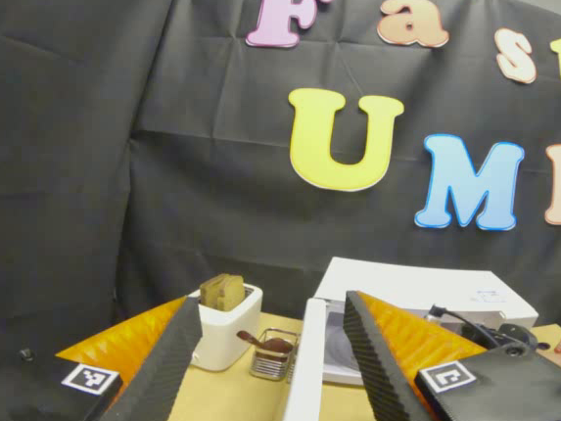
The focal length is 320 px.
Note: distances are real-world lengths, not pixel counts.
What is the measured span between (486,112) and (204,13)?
1.112 metres

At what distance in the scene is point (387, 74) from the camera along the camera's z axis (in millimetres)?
888

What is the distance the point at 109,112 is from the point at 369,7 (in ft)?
3.282

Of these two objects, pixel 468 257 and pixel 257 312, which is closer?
pixel 257 312

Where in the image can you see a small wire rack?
[272, 361]

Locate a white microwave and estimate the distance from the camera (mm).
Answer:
(430, 291), 568 mm

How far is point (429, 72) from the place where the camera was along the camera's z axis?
861 millimetres

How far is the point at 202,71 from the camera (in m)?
0.940

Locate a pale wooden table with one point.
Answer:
[223,413]

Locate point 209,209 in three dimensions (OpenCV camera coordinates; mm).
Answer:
(-219, -1, 946)

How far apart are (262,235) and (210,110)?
0.480m

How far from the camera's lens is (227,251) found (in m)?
0.951

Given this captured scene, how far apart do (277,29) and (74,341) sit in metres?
1.401

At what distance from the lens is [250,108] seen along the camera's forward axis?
0.932 meters

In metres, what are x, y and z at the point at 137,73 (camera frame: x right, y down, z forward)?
(-0.484, -0.501, 0.874)

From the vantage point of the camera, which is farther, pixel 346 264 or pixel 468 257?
pixel 468 257

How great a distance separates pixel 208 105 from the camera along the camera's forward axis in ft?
3.075

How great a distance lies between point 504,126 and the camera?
0.824m

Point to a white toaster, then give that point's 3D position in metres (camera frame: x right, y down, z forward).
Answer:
(228, 330), at (-0.099, 0.272, 0.573)

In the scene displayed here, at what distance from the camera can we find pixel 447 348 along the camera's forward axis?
0.098 m
